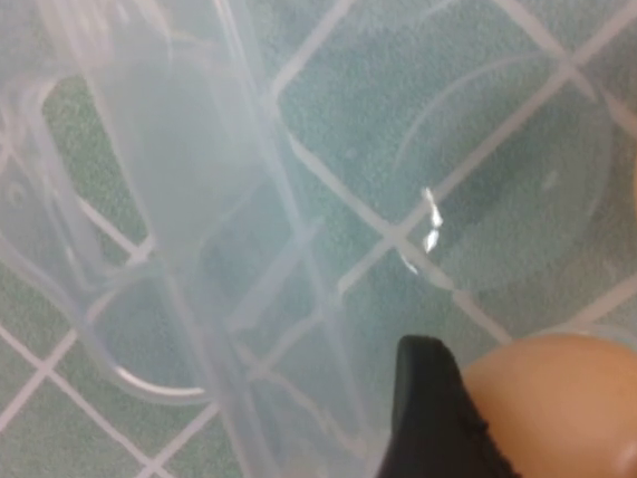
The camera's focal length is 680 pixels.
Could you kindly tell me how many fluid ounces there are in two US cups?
There are 16 US fluid ounces in two US cups.
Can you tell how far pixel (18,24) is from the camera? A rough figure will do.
16 centimeters
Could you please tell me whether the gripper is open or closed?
It can't be told from this photo, as only part of the gripper is clearly visible.
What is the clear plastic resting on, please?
A green surface with pale lines
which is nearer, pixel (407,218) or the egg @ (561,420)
The egg @ (561,420)
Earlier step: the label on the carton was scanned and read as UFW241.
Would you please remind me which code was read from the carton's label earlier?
The code read from the carton's label was UFW241.
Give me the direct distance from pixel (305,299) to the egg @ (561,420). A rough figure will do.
7 centimeters
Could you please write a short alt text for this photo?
A close-up of a clear plastic container on a green surface with pale grid lines, with a rounded orange-tan object beside a black fingertip.
